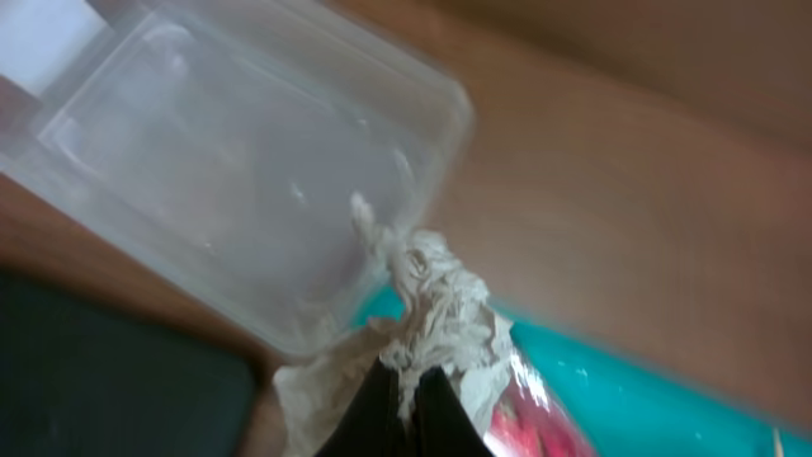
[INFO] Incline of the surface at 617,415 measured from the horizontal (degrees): 1
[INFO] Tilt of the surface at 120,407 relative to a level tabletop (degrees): 1
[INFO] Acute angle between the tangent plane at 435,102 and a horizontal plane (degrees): 0
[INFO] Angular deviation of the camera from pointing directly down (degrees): 14
